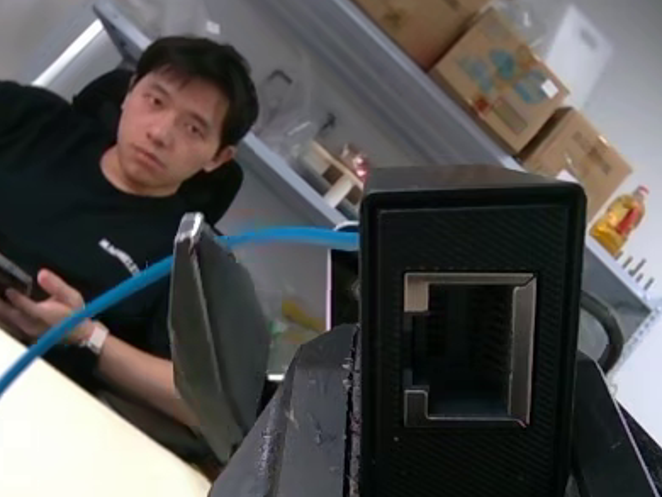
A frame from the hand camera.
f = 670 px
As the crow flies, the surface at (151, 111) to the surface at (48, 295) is 31.6 cm.
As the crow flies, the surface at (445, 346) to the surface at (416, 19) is 144.8 cm.
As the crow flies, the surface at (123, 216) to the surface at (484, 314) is 98.3 cm.
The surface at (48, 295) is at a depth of 82.0 cm.
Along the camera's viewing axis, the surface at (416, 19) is 141.8 cm out.
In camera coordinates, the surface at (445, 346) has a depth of 6.5 cm.
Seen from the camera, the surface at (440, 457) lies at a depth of 6.3 cm.
